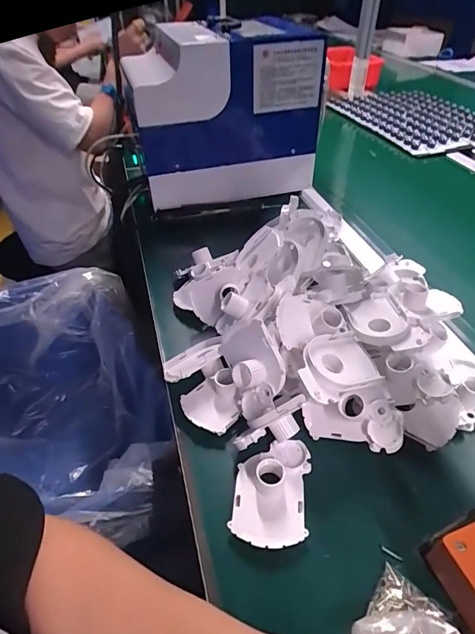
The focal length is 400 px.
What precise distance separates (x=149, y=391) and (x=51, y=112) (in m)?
0.576

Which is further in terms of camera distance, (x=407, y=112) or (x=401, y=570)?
(x=407, y=112)

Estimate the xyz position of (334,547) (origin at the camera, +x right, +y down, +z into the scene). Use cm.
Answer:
(8.6, 20.3, 35.2)

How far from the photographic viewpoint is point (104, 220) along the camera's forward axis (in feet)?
3.537

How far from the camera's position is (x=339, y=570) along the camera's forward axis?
339 mm

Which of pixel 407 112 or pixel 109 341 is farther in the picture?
pixel 407 112

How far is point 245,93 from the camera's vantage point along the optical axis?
24.03 inches

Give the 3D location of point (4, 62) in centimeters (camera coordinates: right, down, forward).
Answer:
(-42.9, -46.8, 73.2)

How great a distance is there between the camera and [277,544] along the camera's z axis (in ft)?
1.139

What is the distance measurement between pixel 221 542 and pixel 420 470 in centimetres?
20.5

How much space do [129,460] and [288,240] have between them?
38.8cm

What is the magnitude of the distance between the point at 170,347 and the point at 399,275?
34.1 centimetres

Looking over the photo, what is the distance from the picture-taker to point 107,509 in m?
0.509

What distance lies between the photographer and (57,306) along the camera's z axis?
2.566 feet

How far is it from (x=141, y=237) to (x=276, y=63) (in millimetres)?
364

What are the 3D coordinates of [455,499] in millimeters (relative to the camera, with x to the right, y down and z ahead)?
(206, 173, 377)

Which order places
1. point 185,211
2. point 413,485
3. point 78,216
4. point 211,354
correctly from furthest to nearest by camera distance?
point 78,216 → point 185,211 → point 211,354 → point 413,485

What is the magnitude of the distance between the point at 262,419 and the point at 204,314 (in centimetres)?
20.1

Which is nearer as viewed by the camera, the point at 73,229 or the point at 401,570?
the point at 401,570

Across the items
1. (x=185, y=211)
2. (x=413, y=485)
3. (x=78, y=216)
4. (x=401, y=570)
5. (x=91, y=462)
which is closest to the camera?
(x=401, y=570)

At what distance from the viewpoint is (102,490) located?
535 millimetres

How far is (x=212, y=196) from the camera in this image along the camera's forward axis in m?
0.762

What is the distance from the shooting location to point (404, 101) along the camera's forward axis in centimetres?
116.7
